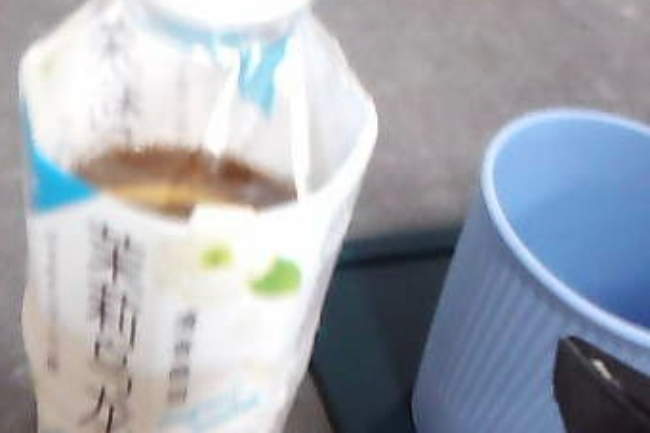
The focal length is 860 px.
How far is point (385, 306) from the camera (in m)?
0.340
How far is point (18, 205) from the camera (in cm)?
35.5
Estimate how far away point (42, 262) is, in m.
0.155
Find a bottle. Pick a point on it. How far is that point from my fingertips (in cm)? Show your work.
Where the fingertips would meet: at (244, 368), depth ≈ 12.3 cm
Bottle: at (199, 121), depth ≈ 13.5 cm
Ahead = object depth − fingertip depth = 13.5 − 12.3 = 1.2 cm
Right of the fingertips ≈ -0.7 cm
Down from the fingertips ≈ -3.6 cm
Straight-line distance = √(ahead² + right² + down²) = √(1.2² + (-0.7)² + (-3.6)²) = 3.9 cm
